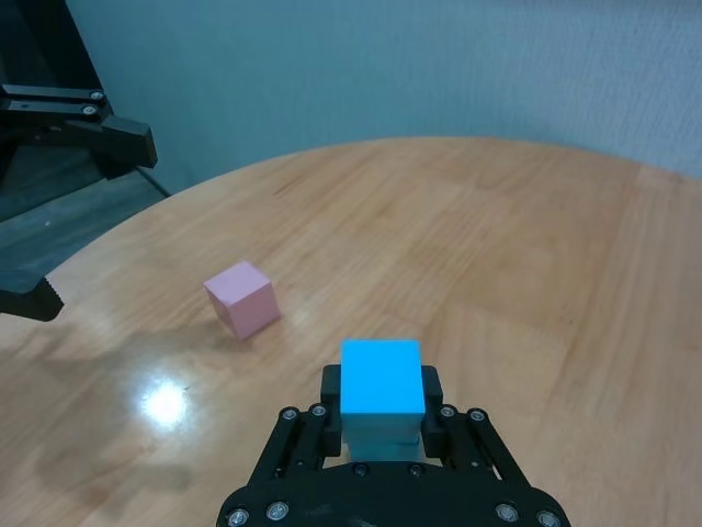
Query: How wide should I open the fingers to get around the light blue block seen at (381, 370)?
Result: The real-world width of the light blue block seen at (381, 370) is close to 2.7 cm.
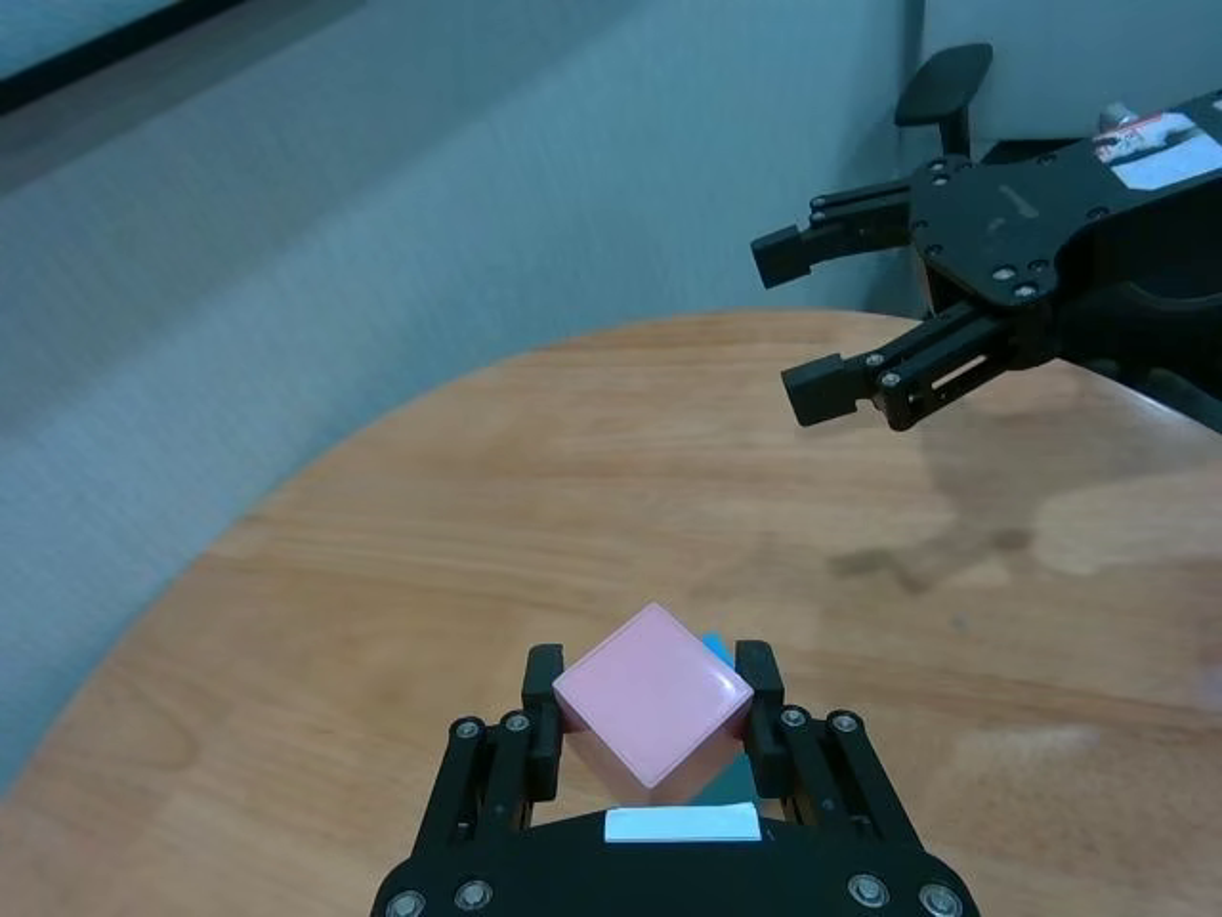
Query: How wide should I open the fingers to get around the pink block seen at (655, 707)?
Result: The real-world width of the pink block seen at (655, 707) is close to 3.5 cm.
